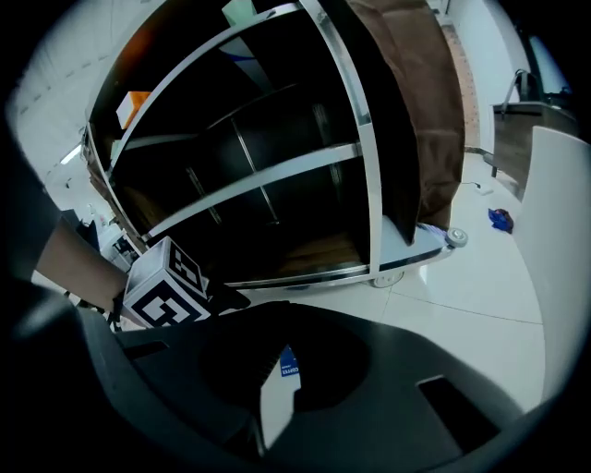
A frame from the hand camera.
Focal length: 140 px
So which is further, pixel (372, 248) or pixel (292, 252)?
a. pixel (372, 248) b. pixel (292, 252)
b

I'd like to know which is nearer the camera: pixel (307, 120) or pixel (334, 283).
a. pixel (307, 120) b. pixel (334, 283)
b

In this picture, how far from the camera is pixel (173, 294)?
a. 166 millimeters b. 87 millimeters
b

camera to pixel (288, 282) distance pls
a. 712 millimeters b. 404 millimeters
b

